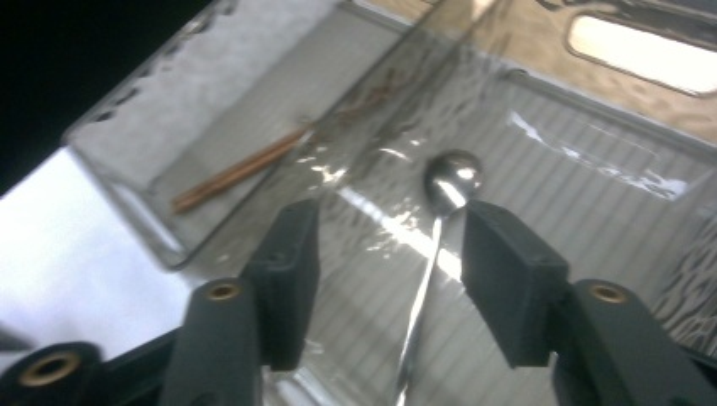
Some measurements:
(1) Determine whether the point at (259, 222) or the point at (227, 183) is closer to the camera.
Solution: The point at (259, 222)
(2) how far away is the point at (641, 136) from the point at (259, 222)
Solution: Around 24.2 cm
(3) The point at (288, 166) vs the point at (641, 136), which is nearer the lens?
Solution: The point at (288, 166)
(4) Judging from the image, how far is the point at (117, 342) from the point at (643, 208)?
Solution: Around 35.3 cm
